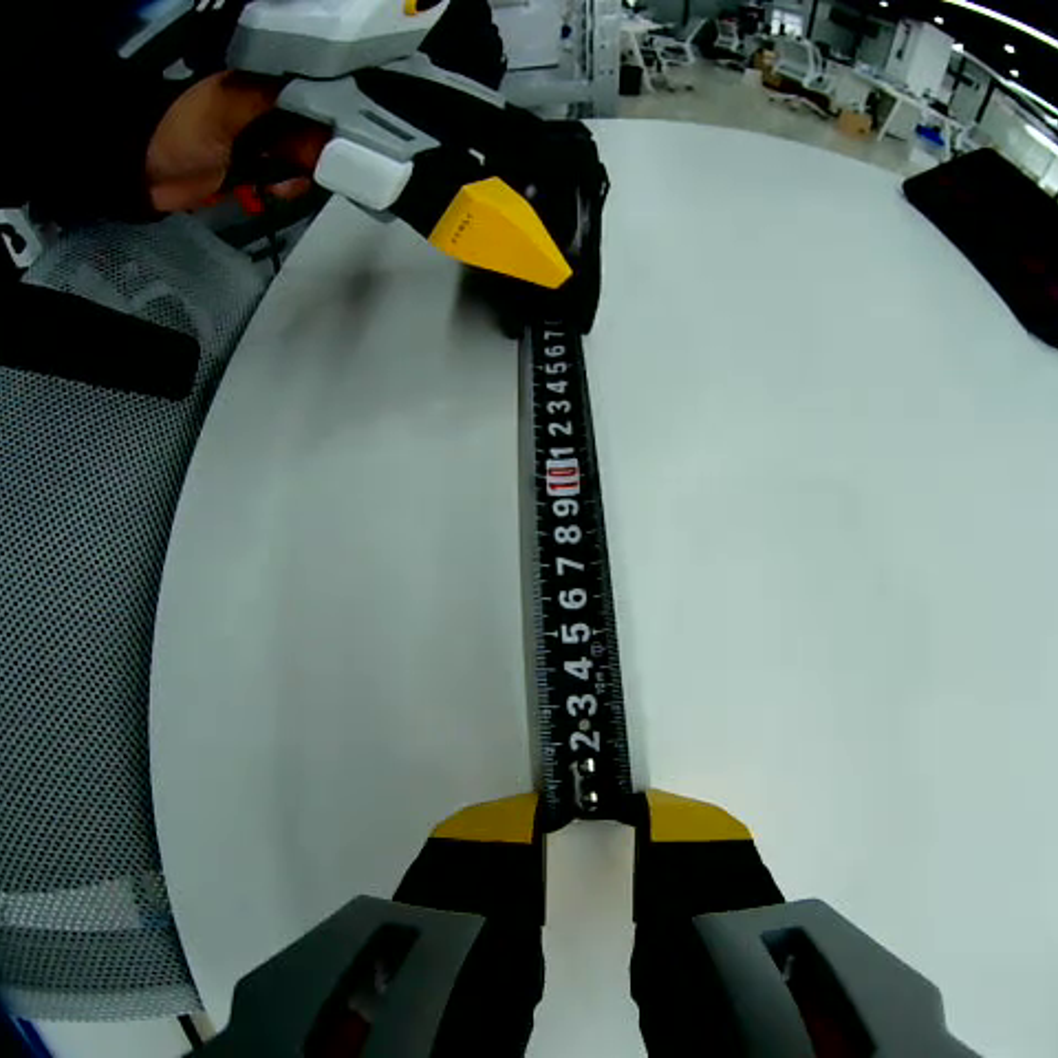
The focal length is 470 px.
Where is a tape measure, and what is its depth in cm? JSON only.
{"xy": [583, 754], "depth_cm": 11.1}
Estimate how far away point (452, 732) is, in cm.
13.4
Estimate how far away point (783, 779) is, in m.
0.128
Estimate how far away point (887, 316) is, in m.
0.200
